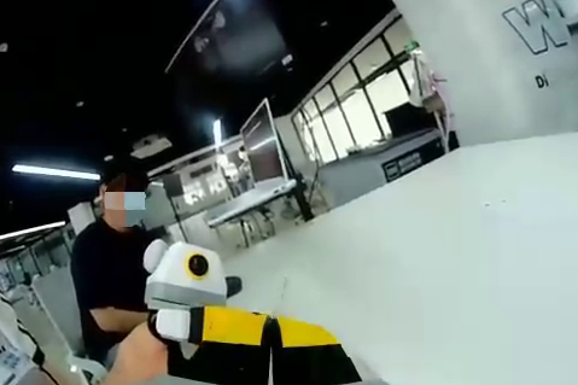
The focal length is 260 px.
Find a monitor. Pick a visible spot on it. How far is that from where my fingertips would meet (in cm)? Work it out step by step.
Where the fingertips would meet: at (285, 305), depth ≈ 12.8 cm
Monitor: at (258, 130), depth ≈ 79.9 cm
Forward = object depth - fingertip depth = 79.9 - 12.8 = 67.1 cm
Right of the fingertips ≈ -2.9 cm
Down from the fingertips ≈ -27.9 cm
Straight-line distance = √(forward² + right² + down²) = √(67.1² + (-2.9)² + (-27.9)²) = 72.7 cm
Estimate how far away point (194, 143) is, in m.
5.293
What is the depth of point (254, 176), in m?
0.987
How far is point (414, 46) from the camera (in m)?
2.704
